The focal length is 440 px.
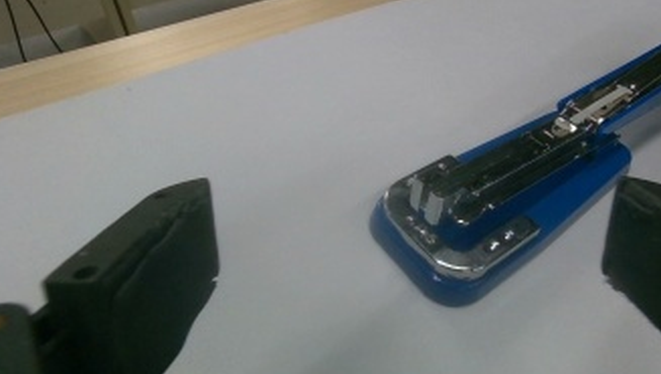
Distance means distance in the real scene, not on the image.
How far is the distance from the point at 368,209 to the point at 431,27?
0.604ft

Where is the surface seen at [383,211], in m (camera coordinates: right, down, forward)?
(0.022, 0.010, 0.182)

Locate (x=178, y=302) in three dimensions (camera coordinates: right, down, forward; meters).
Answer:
(-0.027, 0.020, 0.080)

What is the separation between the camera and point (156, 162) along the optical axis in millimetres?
220

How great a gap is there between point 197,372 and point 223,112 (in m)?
0.14

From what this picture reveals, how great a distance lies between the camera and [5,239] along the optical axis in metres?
0.19

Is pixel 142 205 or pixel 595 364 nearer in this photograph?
pixel 142 205

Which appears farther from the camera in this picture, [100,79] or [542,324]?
[100,79]

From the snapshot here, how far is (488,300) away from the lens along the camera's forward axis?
0.17 m

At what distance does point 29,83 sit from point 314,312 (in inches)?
10.53

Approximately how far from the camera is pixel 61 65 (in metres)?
0.32

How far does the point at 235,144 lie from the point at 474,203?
125mm

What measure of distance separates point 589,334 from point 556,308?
14 millimetres

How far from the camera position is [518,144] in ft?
0.59

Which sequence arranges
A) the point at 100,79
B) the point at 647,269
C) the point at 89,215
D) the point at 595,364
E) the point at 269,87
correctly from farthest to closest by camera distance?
the point at 100,79 → the point at 269,87 → the point at 89,215 → the point at 595,364 → the point at 647,269

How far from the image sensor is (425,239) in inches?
6.45

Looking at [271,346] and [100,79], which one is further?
[100,79]

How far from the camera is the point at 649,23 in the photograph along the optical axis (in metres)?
0.32

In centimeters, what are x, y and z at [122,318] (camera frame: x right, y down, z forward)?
(-3.0, 1.9, 6.6)

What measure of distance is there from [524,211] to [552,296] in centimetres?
3.5

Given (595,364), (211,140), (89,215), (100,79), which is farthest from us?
(100,79)

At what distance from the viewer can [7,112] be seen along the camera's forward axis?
28.3cm

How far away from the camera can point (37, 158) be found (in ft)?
0.73
